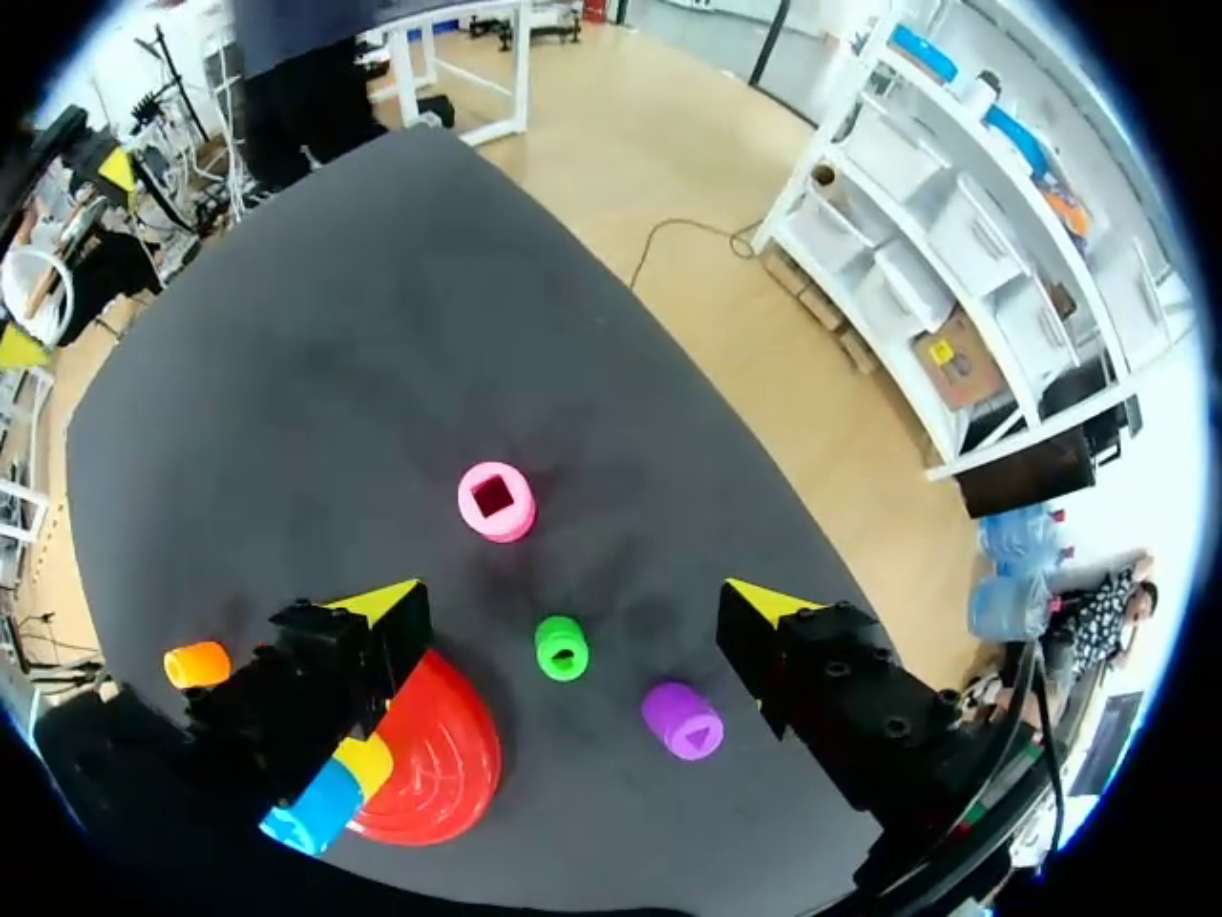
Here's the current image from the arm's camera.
Question: Tell me how wide the pink cylinder at [493, 491] is. [cm] No need to be exact.
Answer: ~4 cm

Question: How far is the pink cylinder at [493, 491] from me, looking through this camera? [cm] No need to be exact.
Answer: ~20 cm

Question: Find the real distance, not the image one, between the green cylinder at [562, 650] and the purple cylinder at [680, 717]. [cm] No need to be exact.
Answer: ~8 cm

